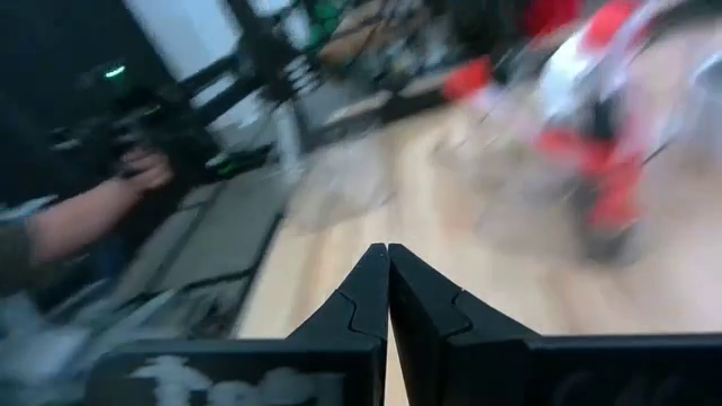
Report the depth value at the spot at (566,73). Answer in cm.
36.9 cm
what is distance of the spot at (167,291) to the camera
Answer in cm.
198.7 cm
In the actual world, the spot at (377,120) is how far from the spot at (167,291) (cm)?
180.6 cm
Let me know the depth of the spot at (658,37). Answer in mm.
555 mm
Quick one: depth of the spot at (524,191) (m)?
0.405 m
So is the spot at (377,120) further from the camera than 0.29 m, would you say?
Yes
